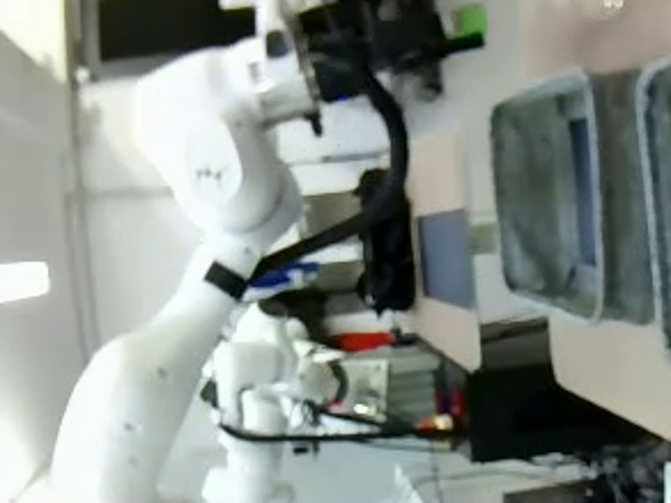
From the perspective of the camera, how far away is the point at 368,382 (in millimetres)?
2387

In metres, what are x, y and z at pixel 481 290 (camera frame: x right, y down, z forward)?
(0.335, 0.088, 1.929)

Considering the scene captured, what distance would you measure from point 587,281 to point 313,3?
0.408 meters

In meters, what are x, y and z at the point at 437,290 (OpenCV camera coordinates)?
(0.267, 0.101, 2.206)

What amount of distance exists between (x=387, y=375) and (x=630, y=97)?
1796mm

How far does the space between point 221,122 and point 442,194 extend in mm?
1374

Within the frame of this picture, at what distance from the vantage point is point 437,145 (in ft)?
6.910

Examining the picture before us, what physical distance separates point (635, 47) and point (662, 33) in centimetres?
5.7

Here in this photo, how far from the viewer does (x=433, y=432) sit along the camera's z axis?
1.985 metres

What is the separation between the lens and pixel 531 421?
1.965 metres

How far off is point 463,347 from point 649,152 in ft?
4.936

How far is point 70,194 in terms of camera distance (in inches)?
237.45

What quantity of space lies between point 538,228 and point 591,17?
247 millimetres

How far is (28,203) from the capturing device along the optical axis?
490.2 centimetres

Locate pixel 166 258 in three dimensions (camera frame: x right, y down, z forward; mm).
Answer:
(-1258, 32, 6208)

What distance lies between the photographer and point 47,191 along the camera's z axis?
5.301 m

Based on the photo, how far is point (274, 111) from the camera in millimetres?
788

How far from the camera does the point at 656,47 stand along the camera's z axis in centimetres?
70.2
